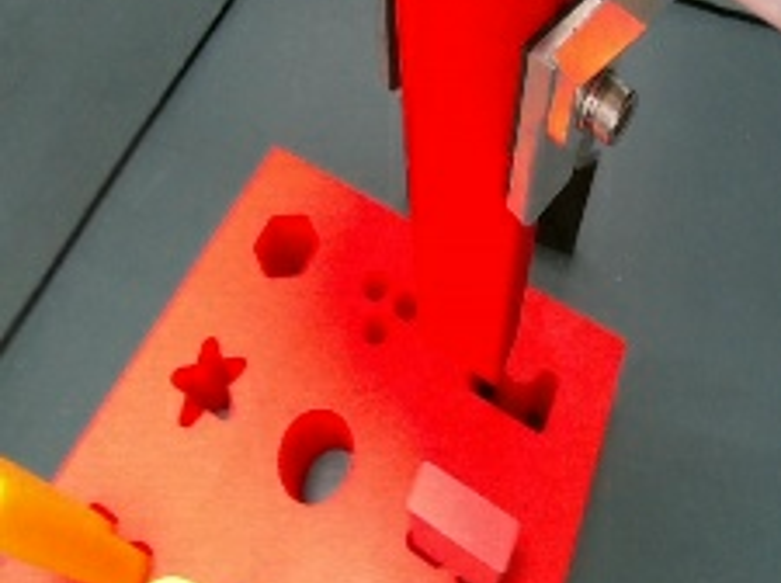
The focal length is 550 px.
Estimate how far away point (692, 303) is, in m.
0.351
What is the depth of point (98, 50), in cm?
39.6
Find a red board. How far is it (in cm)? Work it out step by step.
Position in the image: (324, 331)
Endpoints: (147, 337), (566, 569)
Size in the image = √((566 − 147)² + (569 − 337)²) = 479 px
Actual size ≈ 22.9 cm
Distance = focal length × actual size / size in the image = 550 × 22.9 / 479 = 26.3 cm
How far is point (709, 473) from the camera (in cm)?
30.5
